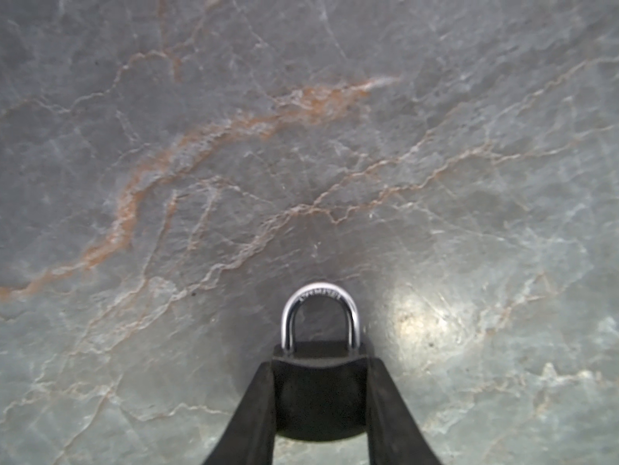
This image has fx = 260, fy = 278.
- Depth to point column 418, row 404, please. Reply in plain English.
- Relative to the camera, point column 418, row 404 sits at a depth of 9.9 cm.
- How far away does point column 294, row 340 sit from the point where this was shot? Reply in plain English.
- From the viewpoint of this photo, point column 294, row 340 is 9.7 cm away.
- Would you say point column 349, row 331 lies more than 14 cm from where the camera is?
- No.
